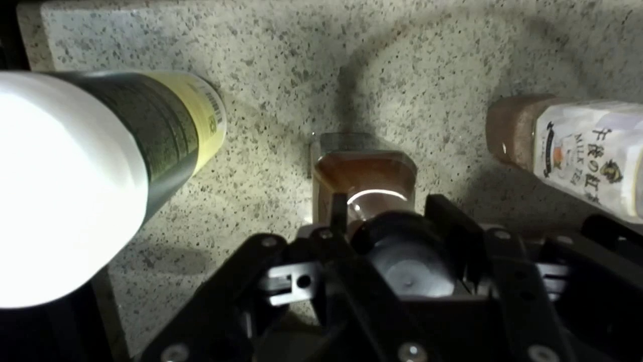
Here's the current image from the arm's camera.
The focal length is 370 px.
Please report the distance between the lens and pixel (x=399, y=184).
197 millimeters
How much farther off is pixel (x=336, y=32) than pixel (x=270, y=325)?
193 millimeters
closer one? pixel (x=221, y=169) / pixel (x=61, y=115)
pixel (x=61, y=115)
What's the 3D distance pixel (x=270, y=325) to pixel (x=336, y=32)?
260 millimeters
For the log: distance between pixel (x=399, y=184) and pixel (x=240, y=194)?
193 millimeters
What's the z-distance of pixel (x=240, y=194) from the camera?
348 millimeters
